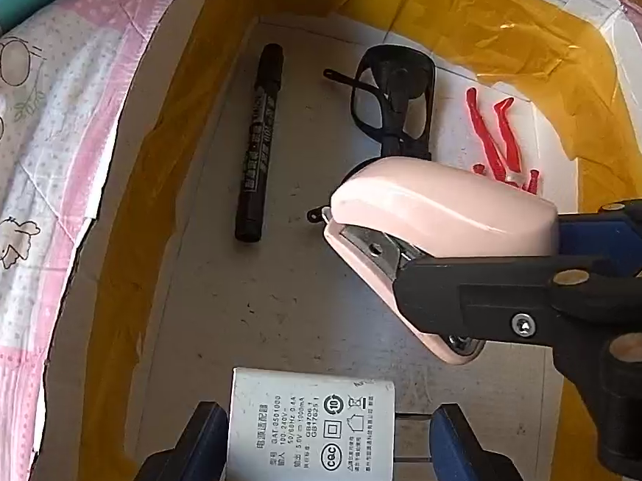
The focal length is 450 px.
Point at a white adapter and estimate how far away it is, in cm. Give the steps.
Pixel: (312, 431)
Edge pixels: (228, 426), (394, 440)
Size in the image = √((394 - 228)² + (440 - 426)²) = 167 px
Actual size ≈ 4.1 cm
Distance from the camera = focal length × actual size / size in the image = 450 × 4.1 / 167 = 11.0 cm
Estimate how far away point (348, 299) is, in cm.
23.4
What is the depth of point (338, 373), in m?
0.223
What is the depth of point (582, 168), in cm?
24.2
